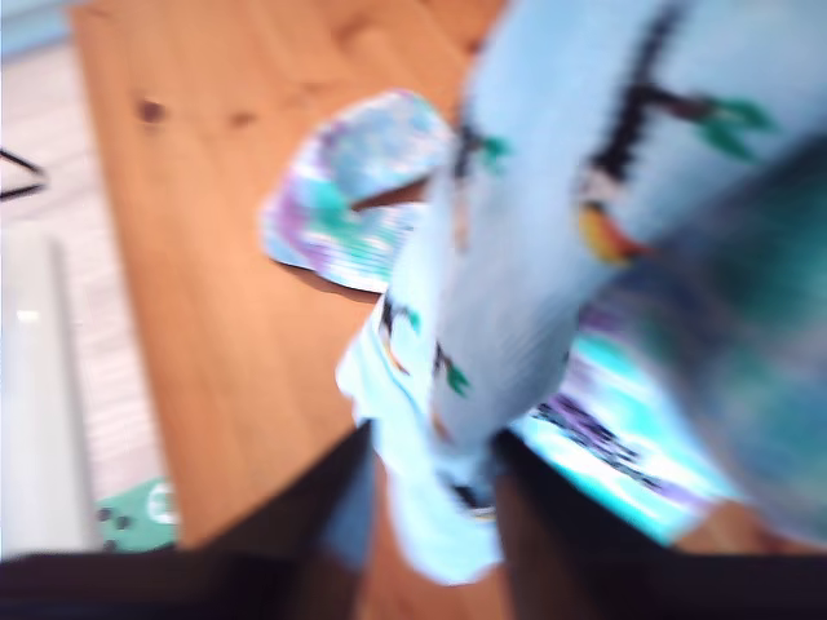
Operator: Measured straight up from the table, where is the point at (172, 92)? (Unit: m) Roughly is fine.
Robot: about 0.00 m
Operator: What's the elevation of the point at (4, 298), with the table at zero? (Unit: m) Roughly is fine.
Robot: about 0.02 m
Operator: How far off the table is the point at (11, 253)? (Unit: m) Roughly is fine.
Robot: about 0.02 m
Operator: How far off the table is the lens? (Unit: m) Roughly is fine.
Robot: about 0.33 m
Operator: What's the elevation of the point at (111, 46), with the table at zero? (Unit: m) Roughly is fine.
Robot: about 0.00 m
